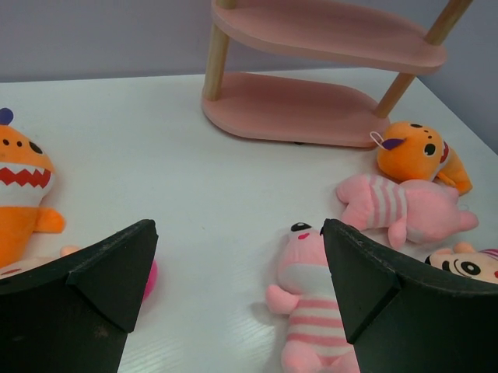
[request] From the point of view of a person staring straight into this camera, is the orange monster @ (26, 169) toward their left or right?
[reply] right
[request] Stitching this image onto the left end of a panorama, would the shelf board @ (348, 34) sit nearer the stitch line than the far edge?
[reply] yes
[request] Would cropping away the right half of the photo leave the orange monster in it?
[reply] yes
